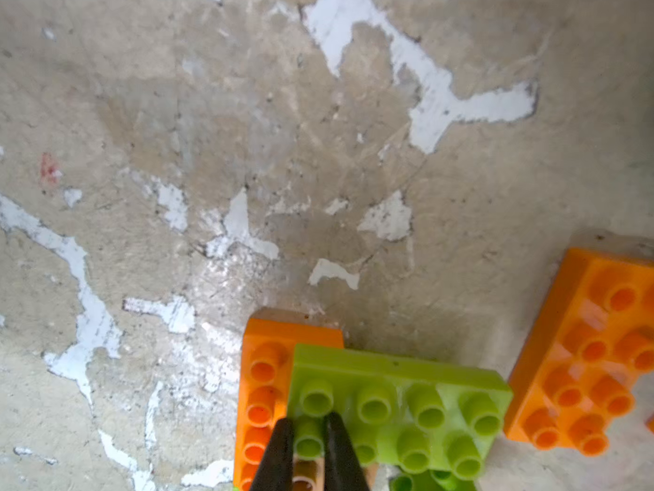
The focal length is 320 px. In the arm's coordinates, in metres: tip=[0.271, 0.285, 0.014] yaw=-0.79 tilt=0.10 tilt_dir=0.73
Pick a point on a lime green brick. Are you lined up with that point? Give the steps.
Lime green brick: pixel (398, 412)
Spot straight below the gripper: (308, 433)
Error right in the picture: about 0.027 m
Error up in the picture: about 0.007 m
Picture right, in the arm's axes = (cos(yaw), sin(yaw)) = (cos(-0.79), sin(-0.79)) = (0.704, -0.710)
Picture up, in the arm's axes = (-sin(yaw), cos(yaw)) = (0.710, 0.704)
Move = error right * picture right + error up * picture up = 0.027 * (0.704, -0.710) + 0.007 * (0.710, 0.704) = (0.024, -0.014) m
Target = tip + move = (0.271, 0.285) + (0.024, -0.014) = (0.295, 0.271) m
Distance to move = sqrt(0.024^2 + (-0.014)^2) = 0.028 m
Lined up (within 0.02 m)? 0.028 >= 0.02, so no
